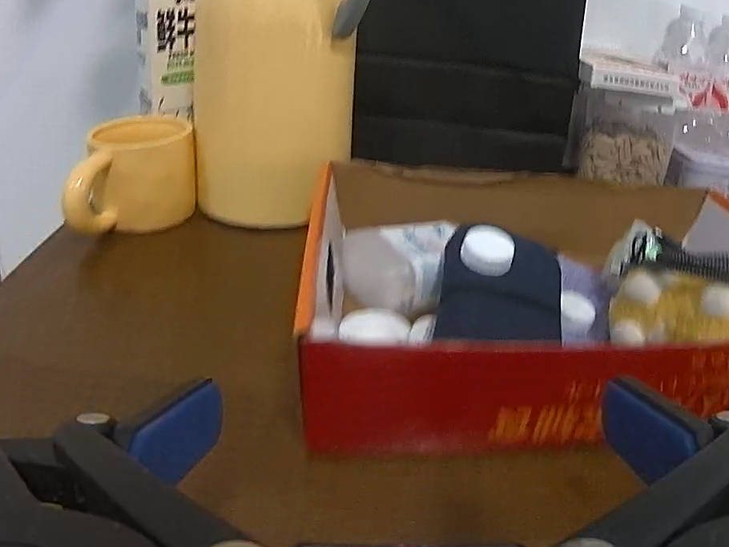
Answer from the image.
- Can you estimate how wide the white cap actually is? In millimeters, please. Answer in a sentence.
- To grasp the white cap, the gripper must open about 29 mm.
- Is the navy pouch or the black paper bag the nearer one? Answer in a sentence.
- Of the navy pouch and the black paper bag, the shallower in depth is the navy pouch.
- what's the real distance the yellow mug @ (141,176) to the milk carton @ (167,36)
In millimeters, please. Answer in a sentence.
- Taking depth into account, the yellow mug and the milk carton are 149 mm apart.
- How much distance separates the camera from the brown table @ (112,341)? In millimeters, please. Answer in a sentence.
- The estimated depth of the brown table from the camera is 330 mm.
- Pick the farther one: the milk carton or the yellow thermos jug. Answer in a sentence.
- Comparing the yellow thermos jug and the milk carton, the more distant object is the milk carton.
